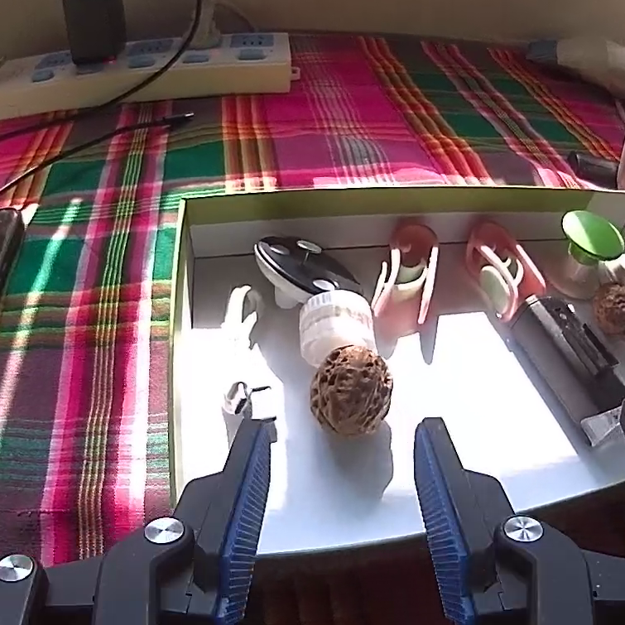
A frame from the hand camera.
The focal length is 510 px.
### Would the power strip lead if the black disc and the power strip got reeled in toward the camera together?
No.

### To widen the gap between the brown walnut and the power strip by nudging only the power strip, which side of the power strip do you touch, right or left, in the camera's view?
Right.

### If something were placed exactly halfway between the white jar and the power strip, would it appear to the left of the white jar?
Yes.

### With one ping from a sonar on the camera, would it pick up the echo off the power strip after the one off the brown walnut?
Yes.

### With scissors working up from the picture's bottom, which of the white jar or the power strip do they reach first?
The white jar.

